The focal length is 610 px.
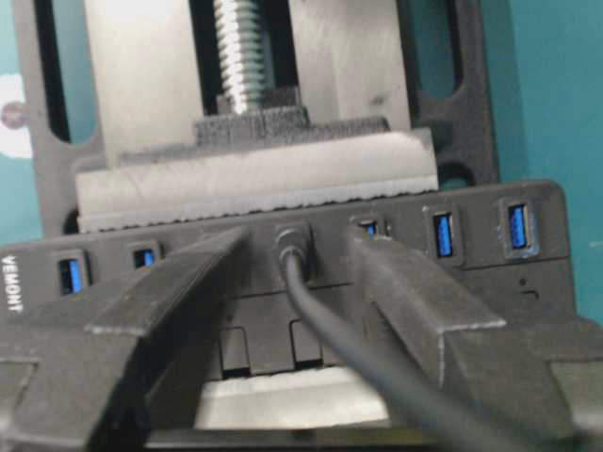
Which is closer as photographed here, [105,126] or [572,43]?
[105,126]

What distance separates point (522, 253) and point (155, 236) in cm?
10.3

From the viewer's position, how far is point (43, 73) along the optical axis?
0.22 meters

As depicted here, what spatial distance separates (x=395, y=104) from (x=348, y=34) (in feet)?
0.09

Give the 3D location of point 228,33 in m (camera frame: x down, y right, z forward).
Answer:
(-0.059, -0.021, 0.182)

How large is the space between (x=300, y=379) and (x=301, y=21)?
0.367 feet

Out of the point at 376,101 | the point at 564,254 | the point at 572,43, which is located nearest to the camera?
the point at 564,254

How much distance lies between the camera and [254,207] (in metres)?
0.17

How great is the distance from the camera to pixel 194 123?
0.18m

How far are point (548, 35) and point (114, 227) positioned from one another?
0.550ft

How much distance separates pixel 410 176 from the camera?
0.567ft

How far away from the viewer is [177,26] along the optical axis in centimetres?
19.6

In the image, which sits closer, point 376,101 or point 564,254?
point 564,254

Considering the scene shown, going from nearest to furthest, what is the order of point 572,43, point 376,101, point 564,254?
point 564,254, point 376,101, point 572,43

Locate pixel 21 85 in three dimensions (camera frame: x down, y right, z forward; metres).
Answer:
(-0.055, -0.102, 0.226)

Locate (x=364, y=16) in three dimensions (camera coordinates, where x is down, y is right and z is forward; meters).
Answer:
(-0.069, 0.021, 0.195)

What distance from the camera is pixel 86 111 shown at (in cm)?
22.7

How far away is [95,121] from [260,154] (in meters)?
0.09

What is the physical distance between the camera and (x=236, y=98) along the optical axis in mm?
183

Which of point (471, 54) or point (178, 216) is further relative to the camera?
point (471, 54)

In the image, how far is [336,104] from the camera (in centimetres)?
19.7

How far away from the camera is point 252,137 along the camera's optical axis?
178 mm

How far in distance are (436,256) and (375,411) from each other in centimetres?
4.9
